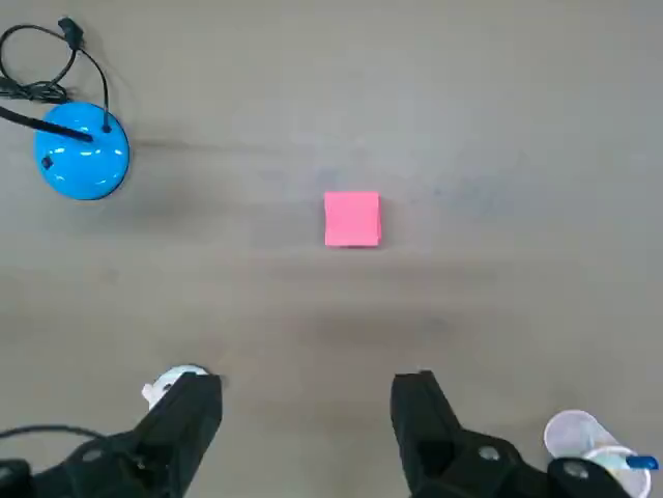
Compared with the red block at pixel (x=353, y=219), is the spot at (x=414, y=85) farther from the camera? yes
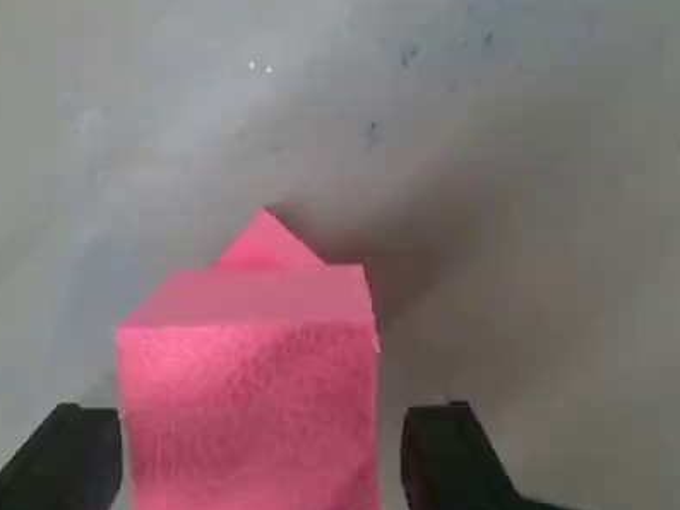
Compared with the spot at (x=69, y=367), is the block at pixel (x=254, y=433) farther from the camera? no
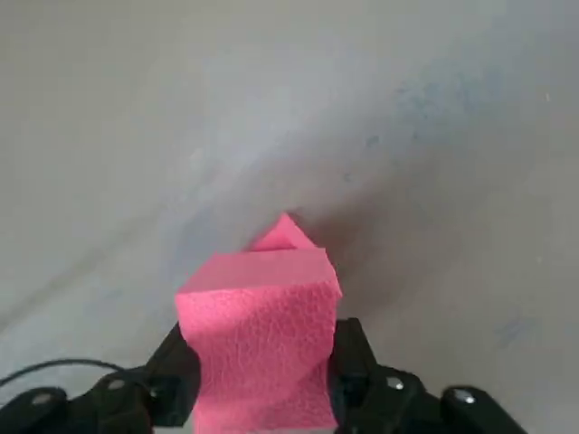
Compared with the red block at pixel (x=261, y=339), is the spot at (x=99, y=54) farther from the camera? yes
